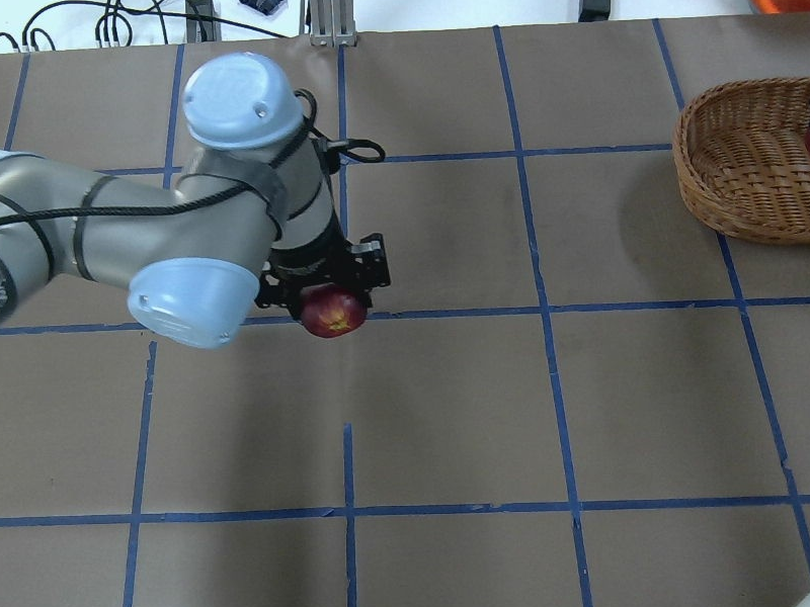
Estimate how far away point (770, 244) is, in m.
0.888
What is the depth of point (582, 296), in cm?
87.6
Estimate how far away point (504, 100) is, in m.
1.008
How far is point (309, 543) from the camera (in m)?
0.774
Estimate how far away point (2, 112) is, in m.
1.049
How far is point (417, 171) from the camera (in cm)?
96.9
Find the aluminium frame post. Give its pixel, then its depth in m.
(327, 5), 0.999 m
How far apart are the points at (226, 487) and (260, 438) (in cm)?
6.7
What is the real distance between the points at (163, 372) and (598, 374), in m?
0.523
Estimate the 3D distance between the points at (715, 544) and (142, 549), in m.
0.617
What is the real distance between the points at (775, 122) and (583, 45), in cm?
28.1
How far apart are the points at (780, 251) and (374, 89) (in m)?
0.580
